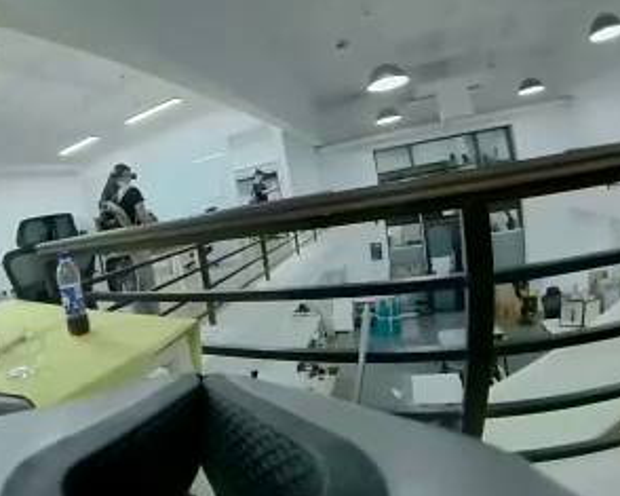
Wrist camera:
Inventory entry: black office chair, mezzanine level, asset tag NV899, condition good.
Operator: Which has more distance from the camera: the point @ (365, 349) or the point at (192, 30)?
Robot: the point at (192, 30)
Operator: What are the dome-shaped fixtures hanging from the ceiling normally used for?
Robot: Lighting the room
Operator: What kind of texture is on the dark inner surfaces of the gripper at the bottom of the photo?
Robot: They have a raised, criss-cross textured pattern.
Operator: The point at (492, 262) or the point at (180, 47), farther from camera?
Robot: the point at (180, 47)
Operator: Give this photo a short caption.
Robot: View past a railing in a bright workspace
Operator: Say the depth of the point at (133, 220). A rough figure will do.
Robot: 2.5 meters
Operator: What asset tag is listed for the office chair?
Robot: The asset tag listed for the office chair is NV899.
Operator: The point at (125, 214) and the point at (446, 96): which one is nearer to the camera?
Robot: the point at (125, 214)
